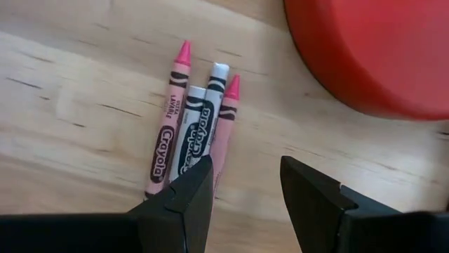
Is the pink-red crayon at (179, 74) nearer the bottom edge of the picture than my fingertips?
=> No.
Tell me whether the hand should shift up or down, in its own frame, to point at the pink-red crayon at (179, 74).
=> Up.
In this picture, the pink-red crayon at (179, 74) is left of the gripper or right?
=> Left.
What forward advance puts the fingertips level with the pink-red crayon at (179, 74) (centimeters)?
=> 1.8 cm.
